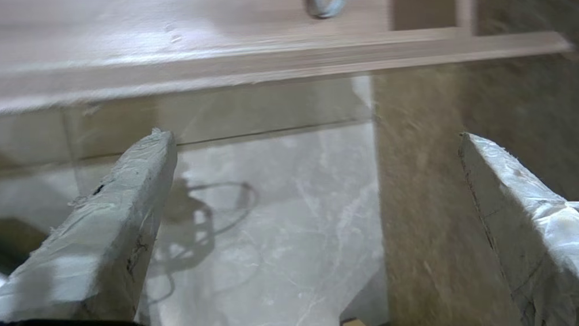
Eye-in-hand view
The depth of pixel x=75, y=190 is 60.9 centimeters.
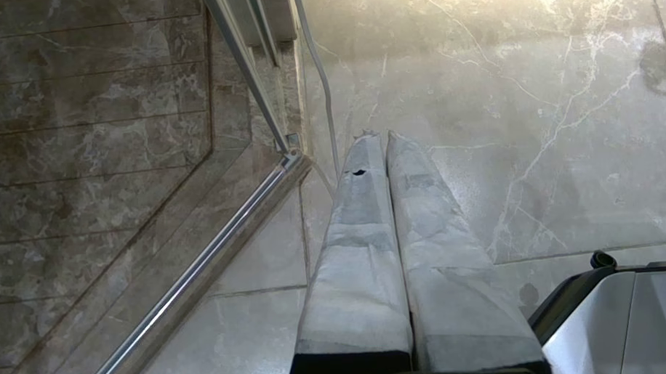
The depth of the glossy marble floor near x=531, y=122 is 68.4 centimeters.
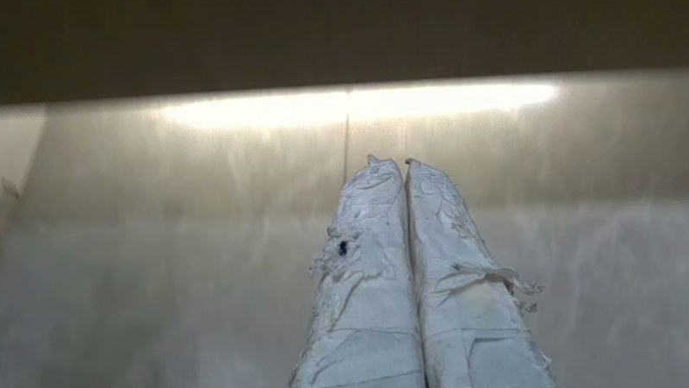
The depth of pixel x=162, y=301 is 82.2 centimeters.
